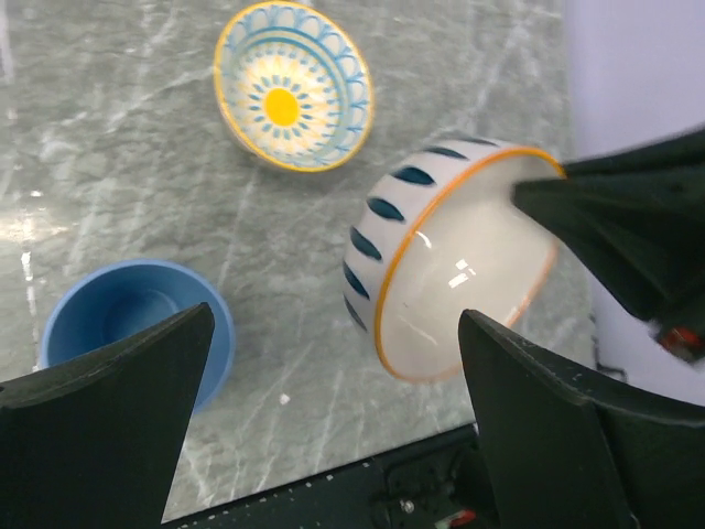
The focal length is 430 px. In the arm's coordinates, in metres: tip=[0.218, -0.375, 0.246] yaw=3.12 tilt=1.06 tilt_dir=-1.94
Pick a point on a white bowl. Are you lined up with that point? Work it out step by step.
White bowl: at (442, 245)
Going straight down, the gripper lands at: (199, 308)
Offset right in the image ≈ 0.082 m
Offset up in the image ≈ 0.036 m
Image right, in the arm's axes = (cos(yaw), sin(yaw)) = (cos(3.12), sin(3.12)) = (-1.000, 0.022)
Image up, in the arm's axes = (-sin(yaw), cos(yaw)) = (-0.022, -1.000)
Move = offset right × image right + offset up × image up = 0.082 × (-1.000, 0.022) + 0.036 × (-0.022, -1.000) = (-0.083, -0.034) m
Goal = tip + move = (0.218, -0.375) + (-0.083, -0.034) = (0.135, -0.409) m
Distance to move = √((-0.083)² + (-0.034)²) = 0.090 m
Lined up (within 0.02 m)? 0.090 ≥ 0.02, so no
